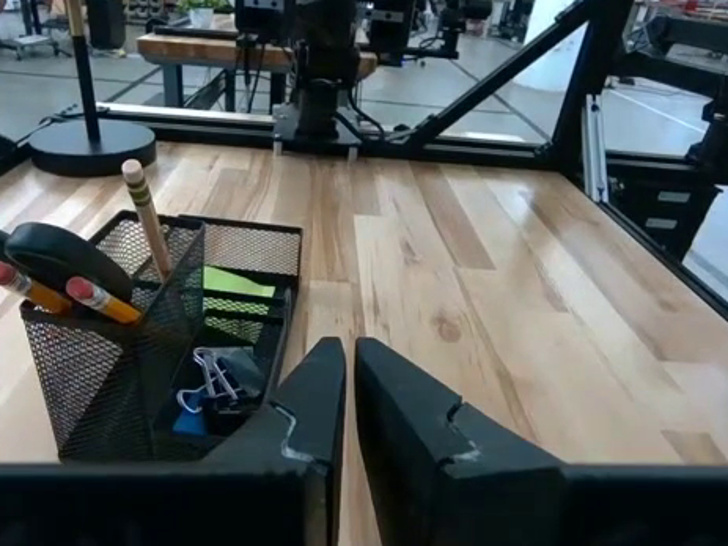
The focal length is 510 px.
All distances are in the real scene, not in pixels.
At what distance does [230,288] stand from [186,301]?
0.12 metres

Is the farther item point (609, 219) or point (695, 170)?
point (695, 170)

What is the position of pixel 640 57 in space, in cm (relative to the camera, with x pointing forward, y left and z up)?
(74.3, -38.1, 29.8)

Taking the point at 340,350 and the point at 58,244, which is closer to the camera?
the point at 340,350

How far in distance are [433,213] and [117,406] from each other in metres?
0.44

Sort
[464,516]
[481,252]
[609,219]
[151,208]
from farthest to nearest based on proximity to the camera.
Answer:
[609,219] > [481,252] > [151,208] > [464,516]

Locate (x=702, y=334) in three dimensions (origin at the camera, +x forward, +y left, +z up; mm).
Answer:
(447, -277, -51)

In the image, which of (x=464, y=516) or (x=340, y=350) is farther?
(x=340, y=350)

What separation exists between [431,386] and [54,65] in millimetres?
5832

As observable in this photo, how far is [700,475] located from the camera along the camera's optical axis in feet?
0.12

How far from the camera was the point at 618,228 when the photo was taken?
2.038ft

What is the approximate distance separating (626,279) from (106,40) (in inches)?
228.46

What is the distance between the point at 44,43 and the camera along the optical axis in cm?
491.4

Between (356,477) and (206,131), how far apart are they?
0.59 metres

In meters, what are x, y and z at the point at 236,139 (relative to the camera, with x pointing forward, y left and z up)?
(0.731, 0.187, 0.196)

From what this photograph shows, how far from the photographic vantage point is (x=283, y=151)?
729 mm

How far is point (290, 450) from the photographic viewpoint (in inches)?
2.35

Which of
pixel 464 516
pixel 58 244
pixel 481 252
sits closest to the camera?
pixel 464 516

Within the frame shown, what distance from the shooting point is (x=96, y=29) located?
4878 millimetres

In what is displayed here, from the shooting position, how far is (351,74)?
703 mm

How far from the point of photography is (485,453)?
0.06 m

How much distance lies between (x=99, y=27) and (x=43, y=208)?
18.123 ft

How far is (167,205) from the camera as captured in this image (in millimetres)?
536
